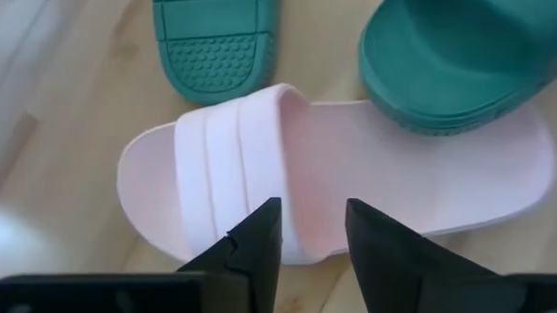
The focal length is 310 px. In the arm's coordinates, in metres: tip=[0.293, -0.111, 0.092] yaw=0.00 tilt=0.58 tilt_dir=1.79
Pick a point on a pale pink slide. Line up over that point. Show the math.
Pale pink slide: pixel (331, 174)
Where the gripper would land: (323, 217)
Offset right in the image ~ 0.006 m
Offset up in the image ~ 0.025 m
Image right, in the arm's axes = (cos(yaw), sin(yaw)) = (cos(0.00), sin(0.00)) = (1.000, 0.000)
Image up, in the arm's axes = (-sin(yaw), cos(yaw)) = (0.000, 1.000)
Move = offset right * image right + offset up * image up = 0.006 * (1.000, 0.000) + 0.025 * (0.000, 1.000) = (0.006, 0.025) m
Target = tip + move = (0.293, -0.111) + (0.006, 0.025) = (0.299, -0.086) m
Length of the move = sqrt(0.006**2 + 0.025**2) = 0.026 m
Lined up to begin with (within 0.02 m)? 0.026 >= 0.02, so no
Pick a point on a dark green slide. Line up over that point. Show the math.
Dark green slide: pixel (472, 51)
Where the gripper would land: (323, 217)
Offset right in the image ~ 0.085 m
Offset up in the image ~ 0.086 m
Image right, in the arm's axes = (cos(yaw), sin(yaw)) = (cos(0.00), sin(0.00)) = (1.000, 0.000)
Image up, in the arm's axes = (-sin(yaw), cos(yaw)) = (0.000, 1.000)
Move = offset right * image right + offset up * image up = 0.085 * (1.000, 0.000) + 0.086 * (0.000, 1.000) = (0.085, 0.086) m
Target = tip + move = (0.293, -0.111) + (0.085, 0.086) = (0.378, -0.025) m
Length of the move = sqrt(0.085**2 + 0.086**2) = 0.121 m
Lined up to begin with (within 0.02 m)? 0.121 >= 0.02, so no
